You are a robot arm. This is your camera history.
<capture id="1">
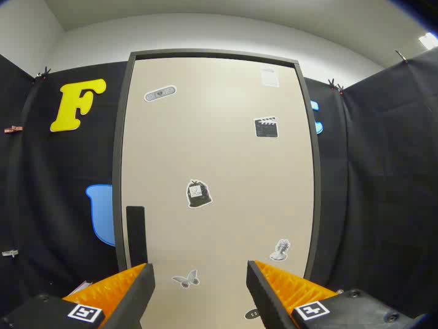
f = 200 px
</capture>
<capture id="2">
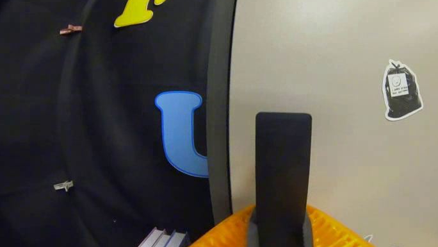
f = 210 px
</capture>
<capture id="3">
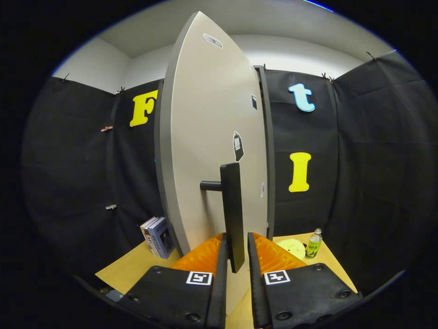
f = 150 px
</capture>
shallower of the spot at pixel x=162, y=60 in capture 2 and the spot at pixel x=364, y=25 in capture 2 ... spot at pixel x=364, y=25 in capture 2
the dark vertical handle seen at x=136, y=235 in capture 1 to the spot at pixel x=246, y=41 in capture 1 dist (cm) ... 146
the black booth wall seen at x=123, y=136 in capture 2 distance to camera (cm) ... 71
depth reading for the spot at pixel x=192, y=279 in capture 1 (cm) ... 30
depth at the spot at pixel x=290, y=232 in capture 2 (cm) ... 11
